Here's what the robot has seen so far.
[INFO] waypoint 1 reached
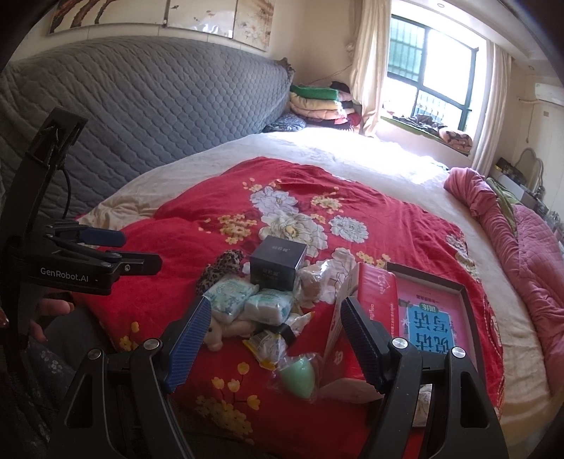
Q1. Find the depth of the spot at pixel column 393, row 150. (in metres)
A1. 1.43 m

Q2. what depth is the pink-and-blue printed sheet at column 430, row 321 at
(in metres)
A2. 0.31 m

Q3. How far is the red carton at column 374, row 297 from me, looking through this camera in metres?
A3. 0.25 m

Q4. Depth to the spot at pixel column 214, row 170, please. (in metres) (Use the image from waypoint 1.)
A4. 0.72 m

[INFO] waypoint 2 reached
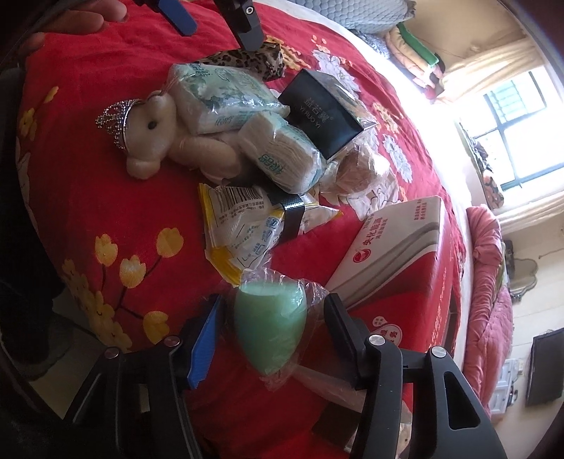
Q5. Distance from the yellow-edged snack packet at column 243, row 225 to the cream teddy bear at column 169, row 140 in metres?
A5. 0.06 m

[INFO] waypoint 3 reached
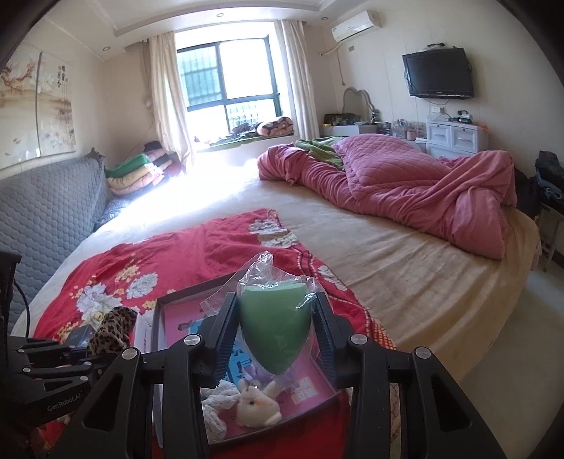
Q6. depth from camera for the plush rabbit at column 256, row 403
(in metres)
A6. 0.19 m

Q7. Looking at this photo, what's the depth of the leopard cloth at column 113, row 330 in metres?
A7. 0.14 m

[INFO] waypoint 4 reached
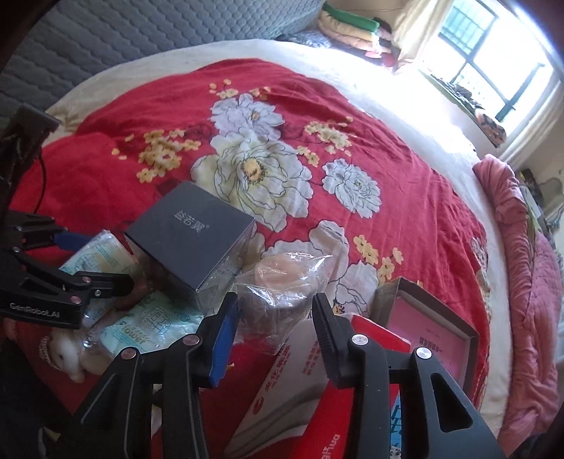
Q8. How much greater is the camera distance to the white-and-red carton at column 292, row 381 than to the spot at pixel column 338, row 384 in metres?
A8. 0.05 m

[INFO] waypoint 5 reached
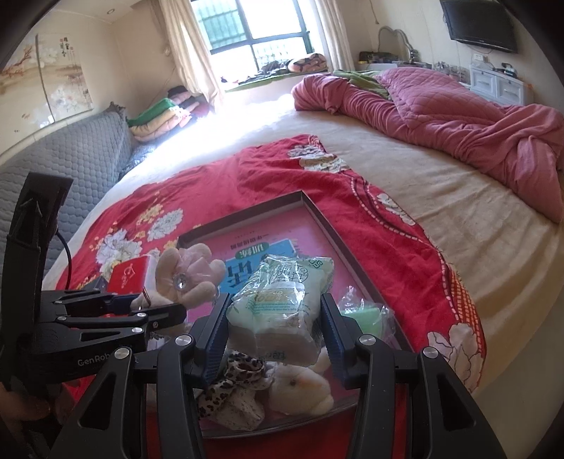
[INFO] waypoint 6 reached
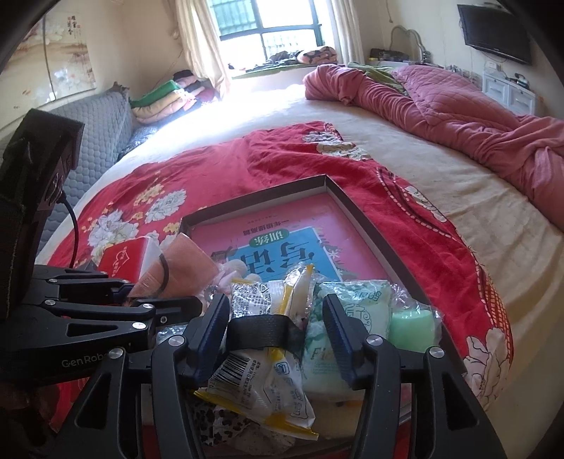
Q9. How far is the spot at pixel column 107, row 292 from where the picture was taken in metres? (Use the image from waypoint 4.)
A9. 0.12 m

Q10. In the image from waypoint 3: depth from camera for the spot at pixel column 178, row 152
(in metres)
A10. 2.33 m

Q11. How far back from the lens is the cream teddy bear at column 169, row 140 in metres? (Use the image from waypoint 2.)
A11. 0.10 m

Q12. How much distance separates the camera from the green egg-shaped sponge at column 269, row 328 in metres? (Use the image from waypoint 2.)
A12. 0.10 m

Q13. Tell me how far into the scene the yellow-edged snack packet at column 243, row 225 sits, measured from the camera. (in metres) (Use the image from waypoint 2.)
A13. 0.12 m

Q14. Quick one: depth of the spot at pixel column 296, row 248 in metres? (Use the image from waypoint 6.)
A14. 0.25 m

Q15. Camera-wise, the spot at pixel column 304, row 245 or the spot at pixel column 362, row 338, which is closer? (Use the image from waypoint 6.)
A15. The spot at pixel column 362, row 338

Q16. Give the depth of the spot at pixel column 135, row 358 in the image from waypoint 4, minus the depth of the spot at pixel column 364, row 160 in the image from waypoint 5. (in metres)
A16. -0.39 m

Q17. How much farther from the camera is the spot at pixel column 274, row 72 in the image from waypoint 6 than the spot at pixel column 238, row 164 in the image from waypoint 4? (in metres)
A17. 1.90 m

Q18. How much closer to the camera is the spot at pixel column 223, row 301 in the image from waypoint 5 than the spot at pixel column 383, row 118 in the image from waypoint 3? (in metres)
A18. 2.08 m

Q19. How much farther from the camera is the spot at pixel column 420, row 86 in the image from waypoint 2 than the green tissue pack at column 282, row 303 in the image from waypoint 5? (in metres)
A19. 1.03 m

